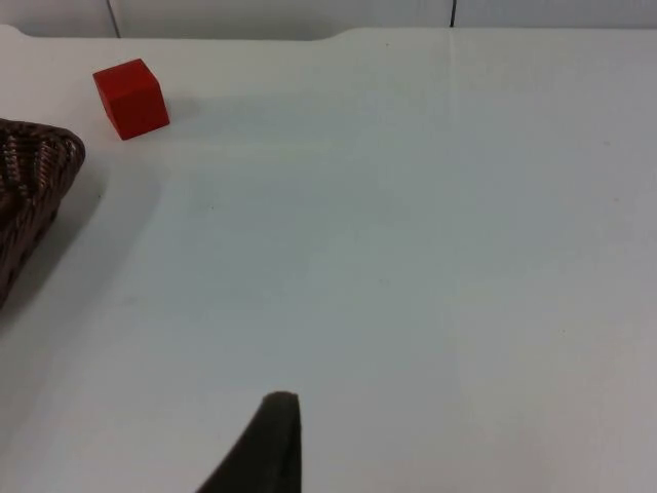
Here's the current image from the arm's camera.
Question: Need depth of the red cube seen at column 129, row 98 from the camera. Use mm. Use a full sentence.
Answer: The distance between the lens and the red cube seen at column 129, row 98 is 580 mm.

Question: distance camera the point at column 241, row 230
Use mm. Use a full sentence.
Answer: The camera sees the point at column 241, row 230 at a depth of 528 mm.

Question: If I'm looking through this camera, how far away is the point at column 127, row 241 in mm? Use a full sentence.
Answer: The point at column 127, row 241 is at a depth of 523 mm.

Question: Is the point at column 75, row 309 less than 1000 mm from the camera?
Answer: Yep

